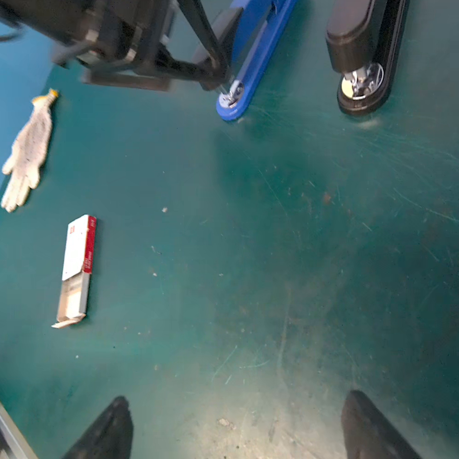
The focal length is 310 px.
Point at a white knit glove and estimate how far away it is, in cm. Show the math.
Position in the image: (26, 158)
Edges: (11, 211), (41, 96)
Size in pixels = √((41 − 11)² + (211 − 96)²) = 119 px
Actual size ≈ 22.2 cm
Depth = focal length × actual size ÷ size in pixels = 310 × 22.2 ÷ 119 = 57.8 cm
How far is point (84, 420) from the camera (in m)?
0.292
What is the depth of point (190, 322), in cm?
25.7
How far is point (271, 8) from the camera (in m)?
0.290
